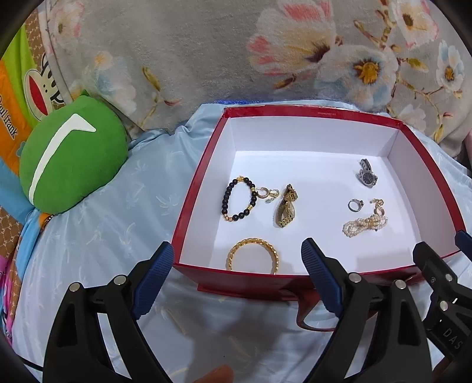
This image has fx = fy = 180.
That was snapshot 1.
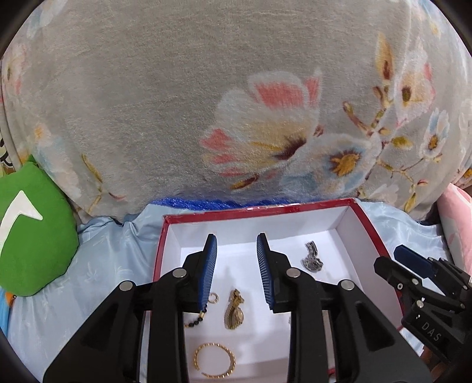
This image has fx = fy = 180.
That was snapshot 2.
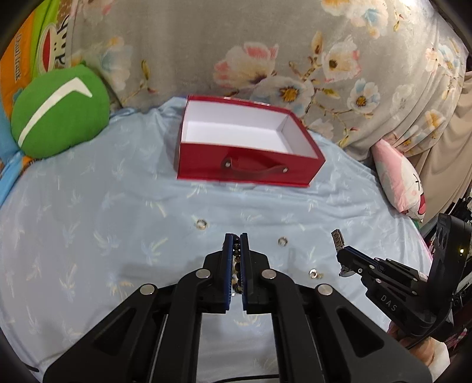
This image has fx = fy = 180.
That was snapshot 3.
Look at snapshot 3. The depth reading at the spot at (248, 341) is 17.4 cm.
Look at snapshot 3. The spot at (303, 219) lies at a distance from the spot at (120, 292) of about 35.7 cm.
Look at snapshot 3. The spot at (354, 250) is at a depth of 17.4 cm.
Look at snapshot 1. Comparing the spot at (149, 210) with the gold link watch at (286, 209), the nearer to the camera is the gold link watch at (286, 209).
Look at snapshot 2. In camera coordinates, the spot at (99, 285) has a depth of 22.7 cm.
